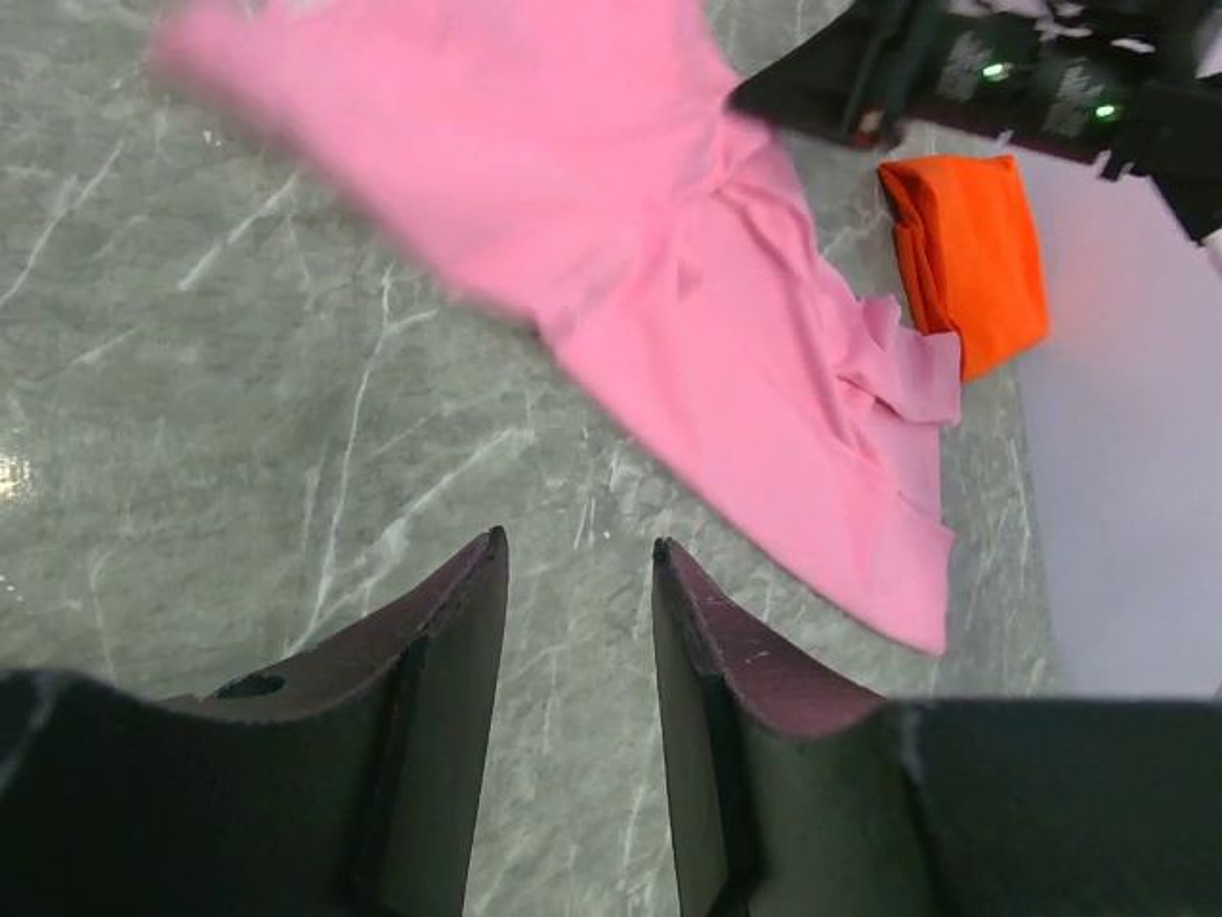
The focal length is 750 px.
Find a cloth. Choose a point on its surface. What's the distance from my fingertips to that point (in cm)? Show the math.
Where the fingertips would meet: at (578, 552), depth: about 14.9 cm
Cloth: at (965, 230), depth: about 67.8 cm
Ahead = object depth - fingertip depth = 67.8 - 14.9 = 52.9 cm
Right of the fingertips: about 33.2 cm
Down from the fingertips: about -23.1 cm
Straight-line distance = sqrt(ahead^2 + right^2 + down^2) = sqrt(52.9^2 + 33.2^2 + (-23.1)^2) = 66.6 cm
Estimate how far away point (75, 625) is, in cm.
25.3
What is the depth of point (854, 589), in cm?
54.7
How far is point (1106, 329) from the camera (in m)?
0.757
